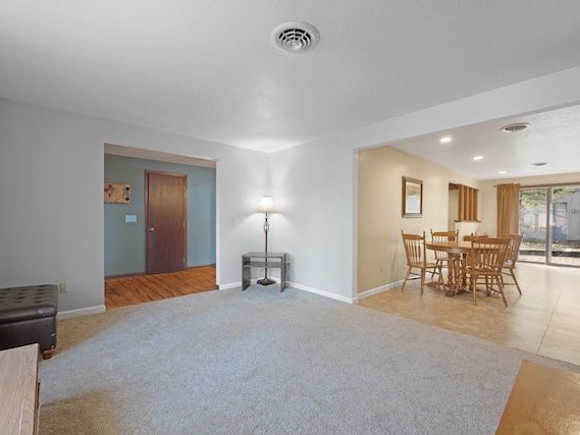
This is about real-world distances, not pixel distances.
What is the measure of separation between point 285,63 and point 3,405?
95.9 inches

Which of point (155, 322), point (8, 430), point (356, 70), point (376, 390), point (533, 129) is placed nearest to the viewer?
point (8, 430)

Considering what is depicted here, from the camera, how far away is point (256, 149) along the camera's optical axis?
4.86 metres

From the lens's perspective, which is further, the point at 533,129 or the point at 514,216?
the point at 514,216

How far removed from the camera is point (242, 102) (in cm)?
285

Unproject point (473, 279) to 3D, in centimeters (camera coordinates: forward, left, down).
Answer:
(398, -263, 89)

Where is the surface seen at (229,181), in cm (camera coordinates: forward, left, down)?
(458, 99, -59)

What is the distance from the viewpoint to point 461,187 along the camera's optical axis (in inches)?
286

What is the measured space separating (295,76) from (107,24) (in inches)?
51.9

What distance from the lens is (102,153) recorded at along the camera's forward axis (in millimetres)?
3413

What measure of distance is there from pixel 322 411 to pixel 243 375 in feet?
2.15

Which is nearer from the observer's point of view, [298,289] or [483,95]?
[483,95]

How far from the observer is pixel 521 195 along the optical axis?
773 cm

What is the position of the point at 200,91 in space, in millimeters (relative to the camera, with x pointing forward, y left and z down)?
(2609, 844, -1189)

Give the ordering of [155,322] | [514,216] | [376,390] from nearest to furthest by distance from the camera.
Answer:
[376,390] < [155,322] < [514,216]

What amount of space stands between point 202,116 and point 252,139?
104 cm

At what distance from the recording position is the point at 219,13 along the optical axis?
161 centimetres

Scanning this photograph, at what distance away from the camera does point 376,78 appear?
2.36m

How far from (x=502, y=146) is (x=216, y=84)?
14.8 feet

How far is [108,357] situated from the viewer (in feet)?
7.59

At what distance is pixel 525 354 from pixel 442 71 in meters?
2.49

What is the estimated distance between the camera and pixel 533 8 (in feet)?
5.08

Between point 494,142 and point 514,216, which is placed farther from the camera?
point 514,216
